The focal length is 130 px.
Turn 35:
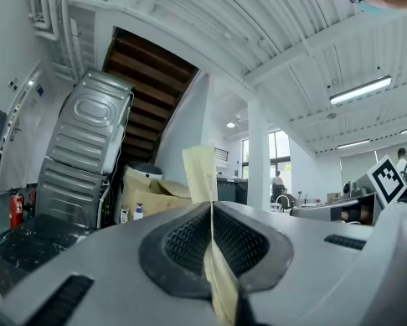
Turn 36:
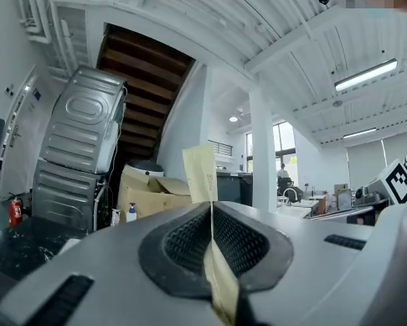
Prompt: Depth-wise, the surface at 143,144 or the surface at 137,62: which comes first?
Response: The surface at 137,62.

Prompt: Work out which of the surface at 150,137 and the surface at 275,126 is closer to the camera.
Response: The surface at 150,137.

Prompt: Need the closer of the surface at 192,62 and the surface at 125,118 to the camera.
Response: The surface at 192,62.

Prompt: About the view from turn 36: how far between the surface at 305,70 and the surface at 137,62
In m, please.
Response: 2.57 m.

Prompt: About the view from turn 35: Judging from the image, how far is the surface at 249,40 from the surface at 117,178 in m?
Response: 2.52 m.

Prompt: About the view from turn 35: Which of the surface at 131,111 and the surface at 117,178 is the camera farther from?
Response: The surface at 131,111.

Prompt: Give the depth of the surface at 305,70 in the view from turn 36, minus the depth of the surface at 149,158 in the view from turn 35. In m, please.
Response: -1.27 m.

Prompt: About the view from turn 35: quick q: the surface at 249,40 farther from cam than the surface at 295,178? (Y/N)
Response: N.

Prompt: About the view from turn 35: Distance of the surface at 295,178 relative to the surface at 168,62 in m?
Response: 6.29 m.

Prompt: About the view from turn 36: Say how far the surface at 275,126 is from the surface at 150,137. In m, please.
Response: 5.23 m.

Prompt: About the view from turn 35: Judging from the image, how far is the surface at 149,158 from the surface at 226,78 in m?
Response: 2.17 m.

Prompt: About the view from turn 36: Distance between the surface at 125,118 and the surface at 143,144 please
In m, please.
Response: 0.61 m.

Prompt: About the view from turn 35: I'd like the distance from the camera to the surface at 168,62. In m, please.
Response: 1.32 m.

